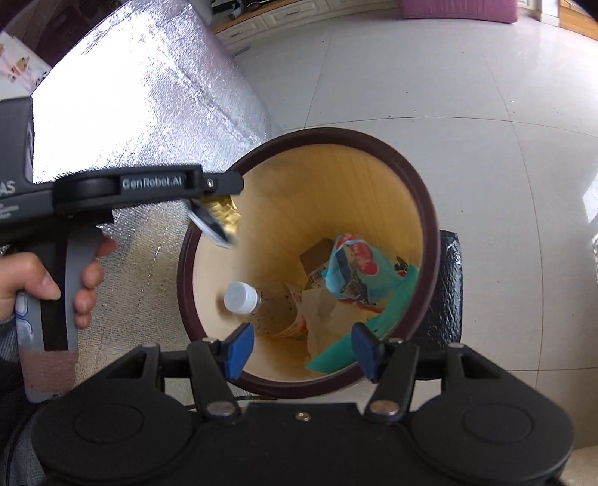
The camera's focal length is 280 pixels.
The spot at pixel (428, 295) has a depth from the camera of 172 millimetres.
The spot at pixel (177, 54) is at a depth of 306 millimetres.
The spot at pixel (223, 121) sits 412 millimetres from the camera.
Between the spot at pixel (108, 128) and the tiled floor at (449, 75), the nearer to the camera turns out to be the spot at pixel (108, 128).
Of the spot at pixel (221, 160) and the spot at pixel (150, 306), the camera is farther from the spot at pixel (221, 160).
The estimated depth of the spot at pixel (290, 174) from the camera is 303 millimetres.
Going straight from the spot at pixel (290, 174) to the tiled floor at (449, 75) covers 1014 millimetres.
